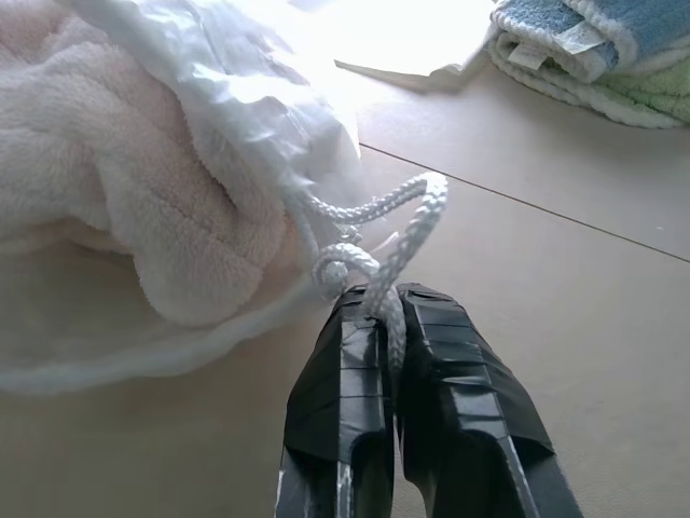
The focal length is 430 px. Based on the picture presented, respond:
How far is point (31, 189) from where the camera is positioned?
0.283ft

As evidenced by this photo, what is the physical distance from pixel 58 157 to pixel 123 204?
1.7 centimetres

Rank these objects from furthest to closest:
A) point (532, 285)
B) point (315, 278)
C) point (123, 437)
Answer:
1. point (532, 285)
2. point (123, 437)
3. point (315, 278)

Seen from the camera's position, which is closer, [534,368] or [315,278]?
[315,278]

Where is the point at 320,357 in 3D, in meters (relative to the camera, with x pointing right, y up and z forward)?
(-0.003, -0.015, 0.066)

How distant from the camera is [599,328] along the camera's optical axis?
0.463 ft

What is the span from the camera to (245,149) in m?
0.080

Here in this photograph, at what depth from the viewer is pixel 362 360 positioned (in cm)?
6.3

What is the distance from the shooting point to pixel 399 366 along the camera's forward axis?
0.070 meters

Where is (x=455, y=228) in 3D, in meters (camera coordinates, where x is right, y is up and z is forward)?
(0.047, 0.013, 0.174)

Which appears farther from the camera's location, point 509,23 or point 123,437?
point 509,23

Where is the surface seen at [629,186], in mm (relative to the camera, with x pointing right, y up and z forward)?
(135, 35, 198)

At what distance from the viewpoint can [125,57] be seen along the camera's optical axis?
0.286 feet

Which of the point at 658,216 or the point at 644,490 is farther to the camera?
the point at 658,216

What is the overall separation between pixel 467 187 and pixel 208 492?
157 millimetres

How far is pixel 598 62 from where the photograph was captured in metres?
0.224

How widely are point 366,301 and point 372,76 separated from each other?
0.233 m

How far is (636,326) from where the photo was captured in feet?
0.464

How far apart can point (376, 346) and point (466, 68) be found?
0.268 m

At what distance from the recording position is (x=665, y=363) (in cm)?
13.1

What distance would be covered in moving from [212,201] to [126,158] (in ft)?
0.062

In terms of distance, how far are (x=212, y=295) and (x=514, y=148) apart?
0.182 meters

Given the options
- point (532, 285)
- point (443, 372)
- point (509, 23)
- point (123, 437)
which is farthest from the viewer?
point (509, 23)
